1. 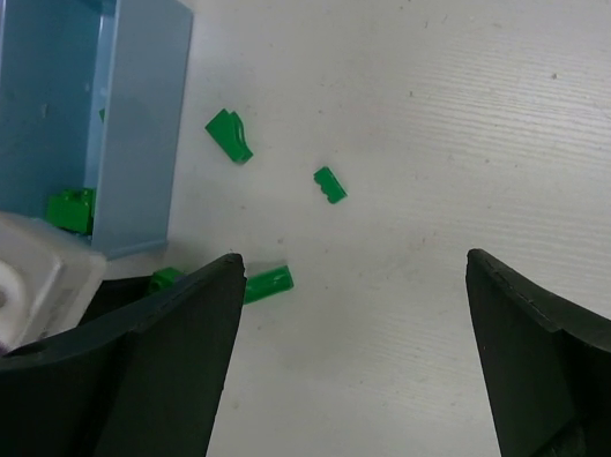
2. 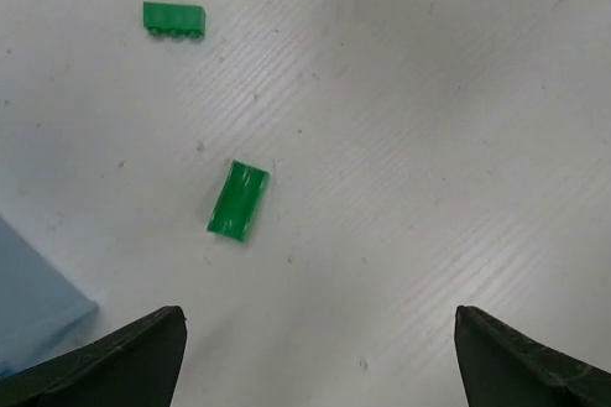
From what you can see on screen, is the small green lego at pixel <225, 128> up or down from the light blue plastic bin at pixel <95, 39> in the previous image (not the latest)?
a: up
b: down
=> b: down
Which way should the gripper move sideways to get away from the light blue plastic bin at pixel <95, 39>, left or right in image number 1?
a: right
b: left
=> a: right
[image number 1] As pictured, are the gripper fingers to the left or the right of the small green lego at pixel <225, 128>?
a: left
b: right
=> b: right
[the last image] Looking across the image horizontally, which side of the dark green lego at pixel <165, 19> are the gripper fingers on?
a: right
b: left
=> a: right
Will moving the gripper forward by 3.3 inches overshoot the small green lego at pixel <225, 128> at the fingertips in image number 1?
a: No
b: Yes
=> a: No
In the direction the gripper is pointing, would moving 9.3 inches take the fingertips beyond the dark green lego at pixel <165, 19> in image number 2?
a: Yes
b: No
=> a: Yes
